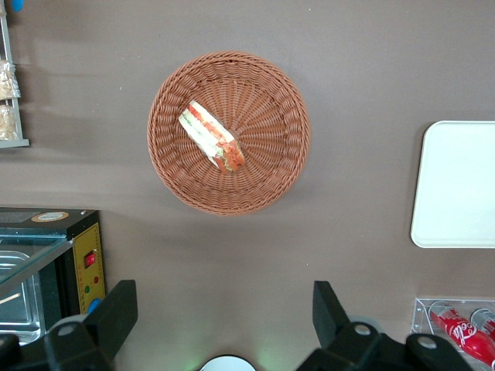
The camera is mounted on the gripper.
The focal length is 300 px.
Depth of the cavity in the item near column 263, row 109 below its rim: 2 inches
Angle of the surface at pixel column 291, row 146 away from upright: 34 deg
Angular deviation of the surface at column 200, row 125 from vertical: 41 deg
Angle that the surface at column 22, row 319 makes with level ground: 3 deg
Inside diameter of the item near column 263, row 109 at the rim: 11 inches
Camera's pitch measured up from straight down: 12 deg
